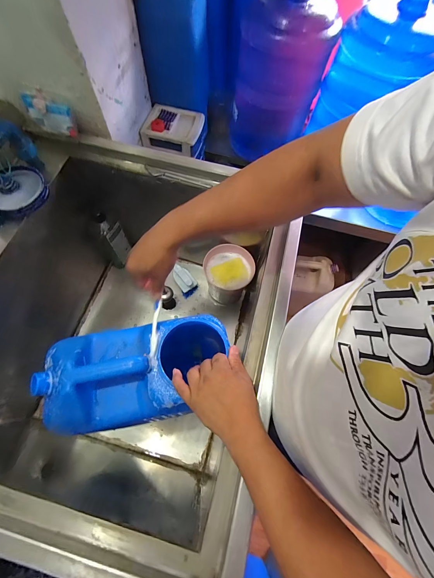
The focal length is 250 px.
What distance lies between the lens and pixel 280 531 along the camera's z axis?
255mm

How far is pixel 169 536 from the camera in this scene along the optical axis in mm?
357

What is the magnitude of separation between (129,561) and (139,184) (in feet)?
2.212

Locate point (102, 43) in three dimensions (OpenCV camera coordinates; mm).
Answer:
(-235, -503, 519)

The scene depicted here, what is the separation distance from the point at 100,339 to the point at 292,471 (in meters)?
0.369

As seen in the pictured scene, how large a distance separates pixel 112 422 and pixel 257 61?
2.875 feet

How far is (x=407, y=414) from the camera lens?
0.201 m

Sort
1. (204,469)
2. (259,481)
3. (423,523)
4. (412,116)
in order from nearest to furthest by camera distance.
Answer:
1. (423,523)
2. (412,116)
3. (259,481)
4. (204,469)

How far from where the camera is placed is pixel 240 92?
700 mm

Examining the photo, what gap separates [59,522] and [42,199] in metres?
0.558

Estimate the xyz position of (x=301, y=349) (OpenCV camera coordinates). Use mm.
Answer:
(102, 73, 303)

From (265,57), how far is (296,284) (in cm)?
71.5

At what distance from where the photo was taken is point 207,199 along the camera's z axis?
331 millimetres

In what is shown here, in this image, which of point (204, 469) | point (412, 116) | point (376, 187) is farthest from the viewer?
point (204, 469)

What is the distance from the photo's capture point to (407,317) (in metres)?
0.200

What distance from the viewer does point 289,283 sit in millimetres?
475

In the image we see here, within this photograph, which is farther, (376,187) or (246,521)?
(246,521)

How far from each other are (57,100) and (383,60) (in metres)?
0.731

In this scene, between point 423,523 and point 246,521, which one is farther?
point 246,521

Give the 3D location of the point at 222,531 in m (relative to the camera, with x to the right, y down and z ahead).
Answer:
(0.008, 0.341, 0.355)

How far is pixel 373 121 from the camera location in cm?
22.4

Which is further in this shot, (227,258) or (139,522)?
(227,258)

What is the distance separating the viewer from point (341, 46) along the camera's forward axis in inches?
24.45
